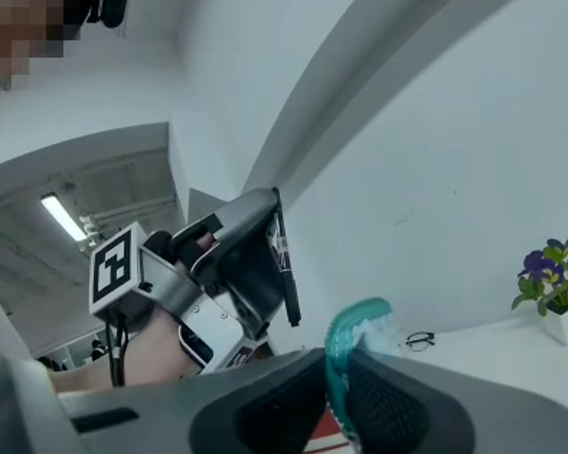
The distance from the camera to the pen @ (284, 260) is 22.0 centimeters.
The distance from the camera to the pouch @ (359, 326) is 10.0 centimeters.
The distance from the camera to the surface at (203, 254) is 18.3 centimeters.
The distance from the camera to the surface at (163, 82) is 133.5 centimeters.
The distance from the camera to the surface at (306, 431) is 8.0 centimeters.
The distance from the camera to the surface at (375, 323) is 10.0 centimeters.
